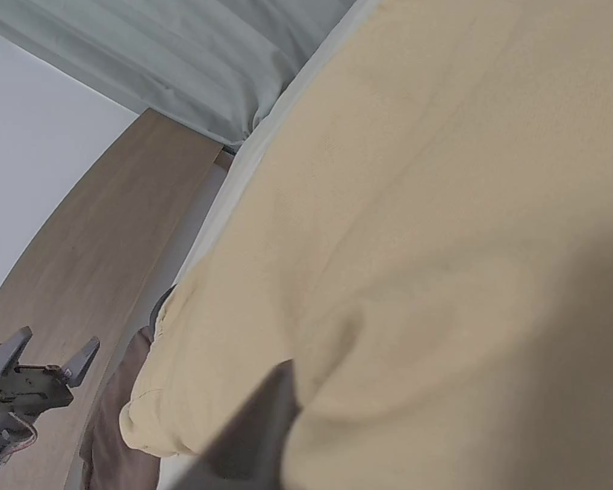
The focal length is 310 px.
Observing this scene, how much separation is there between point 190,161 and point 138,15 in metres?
0.620

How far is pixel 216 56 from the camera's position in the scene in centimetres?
103.0

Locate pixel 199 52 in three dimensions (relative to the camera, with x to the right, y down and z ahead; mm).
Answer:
(-422, -719, 1022)

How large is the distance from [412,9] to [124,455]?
53.9 centimetres

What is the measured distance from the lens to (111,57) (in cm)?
105.6

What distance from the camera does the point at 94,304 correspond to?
2.748 ft

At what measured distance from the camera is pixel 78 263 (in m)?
0.858

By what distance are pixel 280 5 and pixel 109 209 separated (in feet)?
2.979

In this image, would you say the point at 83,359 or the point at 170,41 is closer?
the point at 83,359

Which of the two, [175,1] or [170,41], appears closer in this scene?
[175,1]

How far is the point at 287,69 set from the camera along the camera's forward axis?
1020mm

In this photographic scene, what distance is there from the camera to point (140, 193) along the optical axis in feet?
3.485

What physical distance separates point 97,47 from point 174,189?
0.725m

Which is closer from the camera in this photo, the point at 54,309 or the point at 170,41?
the point at 54,309

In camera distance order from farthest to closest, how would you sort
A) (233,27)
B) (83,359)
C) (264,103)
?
1. (264,103)
2. (233,27)
3. (83,359)

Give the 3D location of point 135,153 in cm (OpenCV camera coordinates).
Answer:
(-68.0, -33.9, 111.1)

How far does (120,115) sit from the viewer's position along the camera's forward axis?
47.29 inches

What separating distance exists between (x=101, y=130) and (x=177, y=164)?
37.5cm

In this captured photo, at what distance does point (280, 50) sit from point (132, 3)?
61.7 cm

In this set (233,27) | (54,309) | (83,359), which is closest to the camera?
(83,359)

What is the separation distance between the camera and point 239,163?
0.995 m

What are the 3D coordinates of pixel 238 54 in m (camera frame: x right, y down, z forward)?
(-0.263, -0.694, 1.013)

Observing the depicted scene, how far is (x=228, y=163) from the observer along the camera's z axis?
1344 mm
